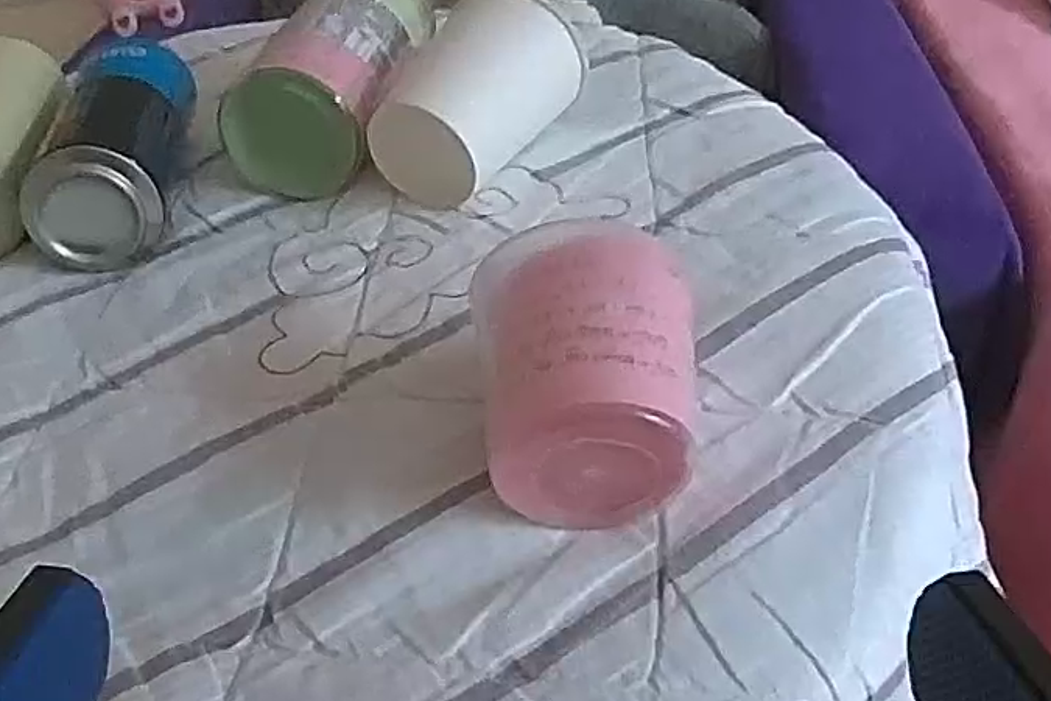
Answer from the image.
Q1. If the striped round table cover at (x=273, y=564) stays put, which way does the pink cup go to reach it, right or left?
A1. left

Q2. Would the gripper, opening to 90 mm, be too small for the pink cup? True or false?
A2. false

Q3. In the displayed image, does the pink cup lie down or up relative to the striped round table cover at (x=273, y=564)?
A3. up

